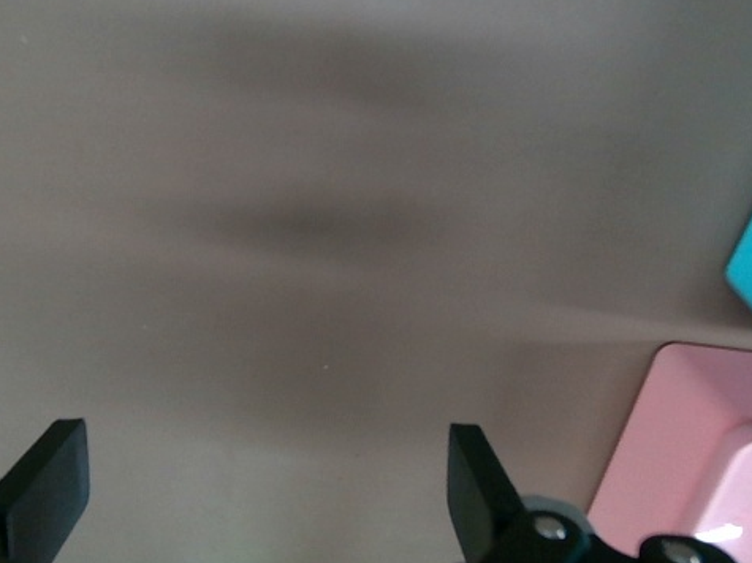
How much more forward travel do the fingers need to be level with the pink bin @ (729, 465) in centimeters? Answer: about 15 centimetres
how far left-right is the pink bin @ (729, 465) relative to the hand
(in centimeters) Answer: 23 centimetres right
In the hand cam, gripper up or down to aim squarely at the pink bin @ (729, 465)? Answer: down
